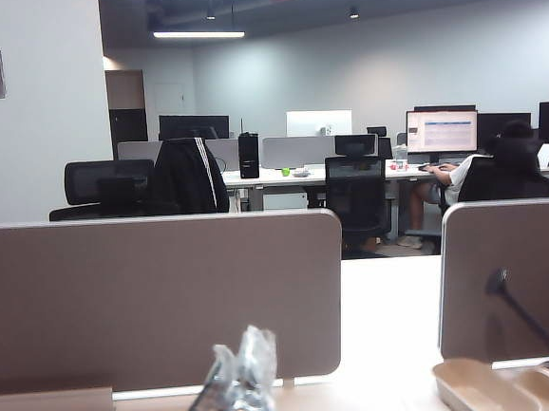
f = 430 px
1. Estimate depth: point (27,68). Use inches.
Estimated at 79.0 inches.
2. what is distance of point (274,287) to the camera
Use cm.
Roughly 78.7 centimeters.
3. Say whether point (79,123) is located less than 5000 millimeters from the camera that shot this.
yep
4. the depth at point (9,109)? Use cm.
About 197.7 centimeters from the camera.
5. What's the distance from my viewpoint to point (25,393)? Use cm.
Around 78.4 centimeters.
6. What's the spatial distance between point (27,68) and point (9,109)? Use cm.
Straight line: 20.9 centimeters.
